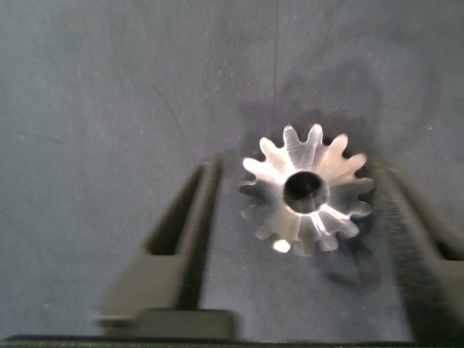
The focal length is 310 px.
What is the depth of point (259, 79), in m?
0.140
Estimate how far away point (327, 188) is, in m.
0.132
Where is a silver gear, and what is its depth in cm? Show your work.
Location: (314, 202)
Edges: (240, 189), (370, 189)
Apparent size = 370 − 240 = 130 px
Real size ≈ 5.6 cm
Distance = focal length × real size / apparent size = 310 × 5.6 / 130 = 13.4 cm
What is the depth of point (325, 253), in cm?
15.3
